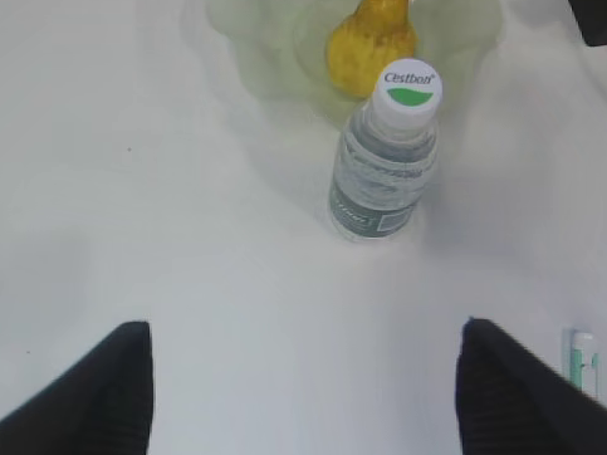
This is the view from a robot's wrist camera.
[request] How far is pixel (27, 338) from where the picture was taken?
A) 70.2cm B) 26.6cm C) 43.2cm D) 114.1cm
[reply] C) 43.2cm
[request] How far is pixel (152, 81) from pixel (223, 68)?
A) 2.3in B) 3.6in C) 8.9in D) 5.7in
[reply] A) 2.3in
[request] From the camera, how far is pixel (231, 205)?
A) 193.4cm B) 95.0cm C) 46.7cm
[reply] C) 46.7cm
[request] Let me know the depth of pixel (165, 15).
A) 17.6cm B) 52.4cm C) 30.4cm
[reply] B) 52.4cm
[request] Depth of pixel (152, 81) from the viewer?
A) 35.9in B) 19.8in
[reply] B) 19.8in
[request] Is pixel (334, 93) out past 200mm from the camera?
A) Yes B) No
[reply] A) Yes
